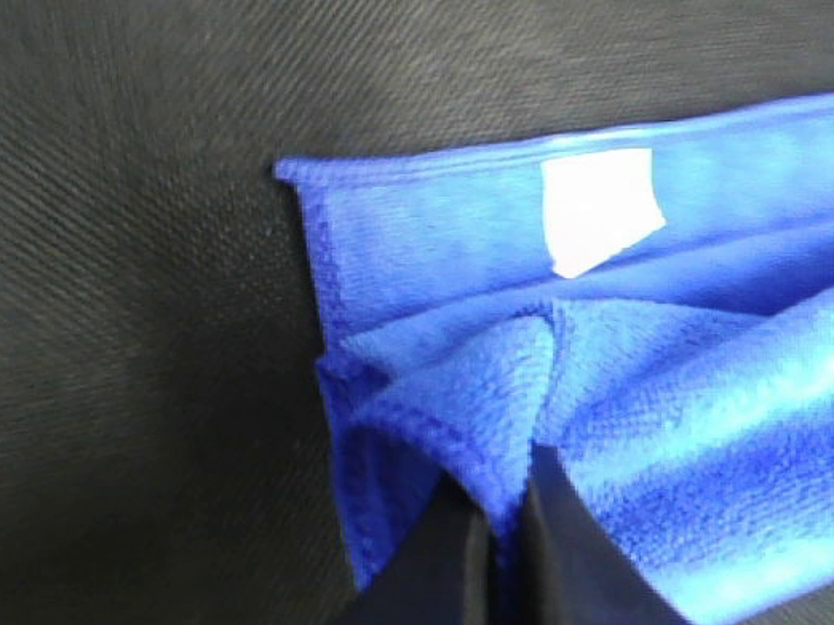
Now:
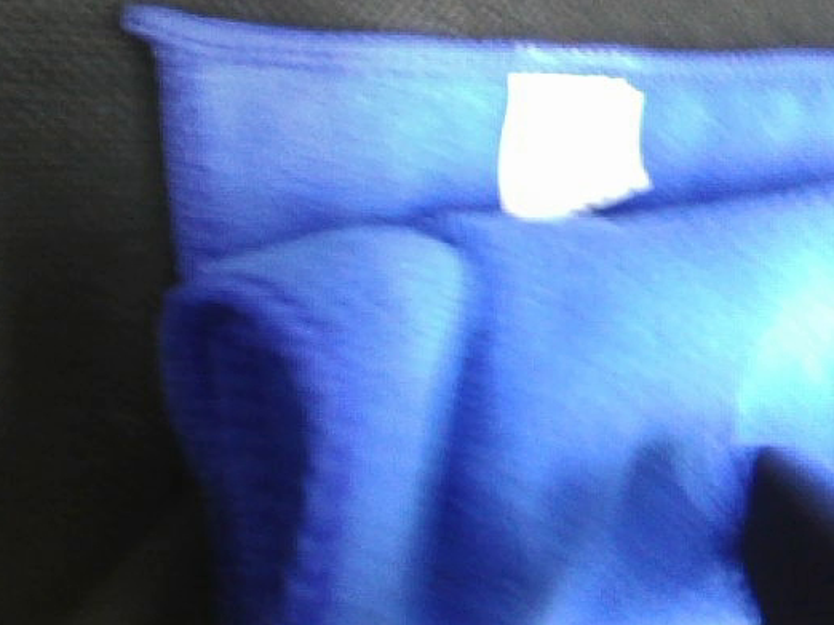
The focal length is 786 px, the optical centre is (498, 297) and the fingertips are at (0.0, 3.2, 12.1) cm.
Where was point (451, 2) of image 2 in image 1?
[495, 115]
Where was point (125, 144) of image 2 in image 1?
[282, 253]
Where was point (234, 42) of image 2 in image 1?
[346, 174]
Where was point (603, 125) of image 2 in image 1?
[626, 184]
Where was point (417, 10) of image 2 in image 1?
[470, 126]
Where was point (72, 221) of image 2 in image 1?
[253, 309]
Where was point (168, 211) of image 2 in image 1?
[315, 297]
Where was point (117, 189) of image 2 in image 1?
[279, 283]
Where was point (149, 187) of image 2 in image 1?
[300, 280]
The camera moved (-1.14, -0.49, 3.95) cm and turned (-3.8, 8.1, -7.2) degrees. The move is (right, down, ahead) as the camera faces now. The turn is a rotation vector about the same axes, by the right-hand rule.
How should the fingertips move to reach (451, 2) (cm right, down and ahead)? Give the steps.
In image 1: (495, 115)
Lens distortion: small
With the camera's turn undone = (495, 115) rotated by (3.8, -8.1, 7.2) degrees = (409, 51)
Parallax in y = 51 - 2 = 49 px
Pixels from centre = 51 - 297 = -246 px
Depth = (focal length * move down - pixels from centre * move ahead) / parallax = (786 * (-0.49) - (-246) * 3.95) / 49 = (-385.14 - (-971.7)) / 49 = 586.56 / 49 = 12.0 cm
Right of the camera = (x - centre x) * depth / focal length = (451 - 498) * 12.0 / 786 = -0.7 cm
Down from the camera = (y - centre y) * depth / focal length = (2 - 297) * 12.0 / 786 = -4.5 cm
From the fingertips = (right, down, depth) - fingertips = (-0.7, -4.5, 12.0) - (0.0, 3.2, 12.1) = (-0.7, -7.7, -0.1) cm
Would the fingertips close on that exact spot? no
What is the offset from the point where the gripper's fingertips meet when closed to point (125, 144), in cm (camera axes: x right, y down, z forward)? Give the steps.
In image 1: (282, 253)
Lens distortion: small
With the camera's turn undone = (282, 253) rotated by (3.8, -8.1, 7.2) degrees = (166, 161)
Parallax in x = 166 - 125 = 41 px
Pixels from centre = 166 - 498 = -332 px
Depth = (focal length * move right - pixels from centre * move ahead) / parallax = (786 * (-1.14) - (-332) * 3.95) / 41 = (-896.04 - (-1311.4)) / 41 = 415.36 / 41 = 10.1 cm
Right of the camera = (x - centre x) * depth / focal length = (125 - 498) * 10.1 / 786 = -4.8 cm
Down from the camera = (y - centre y) * depth / focal length = (144 - 297) * 10.1 / 786 = -2.0 cm
From the fingertips = (right, down, depth) - fingertips = (-4.8, -2.0, 10.1) - (0.0, 3.2, 12.1) = (-4.8, -5.2, -2.0) cm
Would the fingertips close on that exact spot? no
